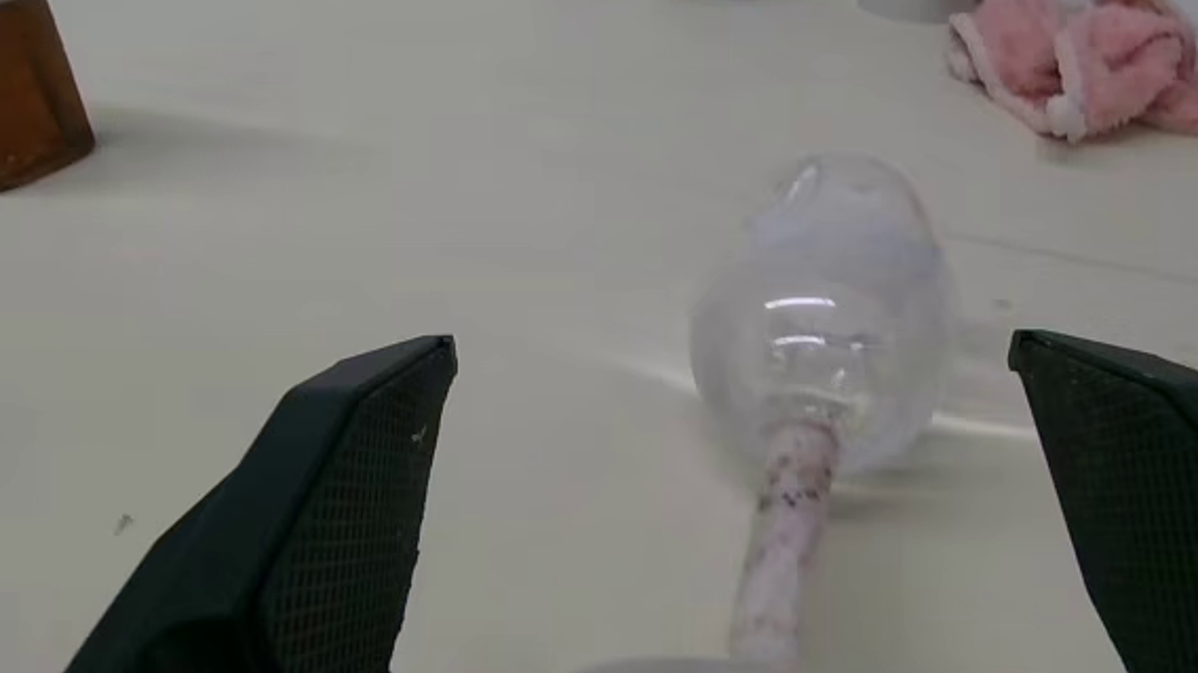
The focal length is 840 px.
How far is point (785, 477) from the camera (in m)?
0.192
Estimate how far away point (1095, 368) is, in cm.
8.6
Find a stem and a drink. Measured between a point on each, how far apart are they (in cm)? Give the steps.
Stem: pixel (804, 452), depth ≈ 19.4 cm
Drink: pixel (36, 114), depth ≈ 35.1 cm
Gap across the image ≈ 31.8 cm
Depth gap = 35.1 − 19.4 = 15.7 cm
Distance = √(gap across the image² + depth gap²) = √(31.8² + 15.7²) = 35.5 cm
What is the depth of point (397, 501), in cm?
8.1
